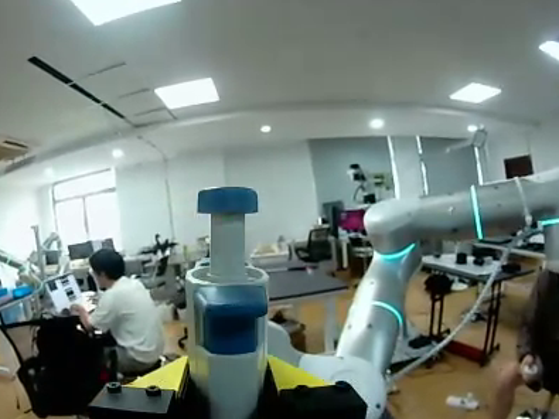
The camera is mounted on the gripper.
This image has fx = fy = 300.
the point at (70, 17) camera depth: 4ft
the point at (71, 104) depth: 8ft
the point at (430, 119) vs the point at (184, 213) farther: the point at (184, 213)
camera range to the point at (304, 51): 8ft
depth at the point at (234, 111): 12ft
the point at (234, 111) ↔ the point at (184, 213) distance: 7ft
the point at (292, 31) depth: 7ft
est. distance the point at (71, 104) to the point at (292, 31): 7ft
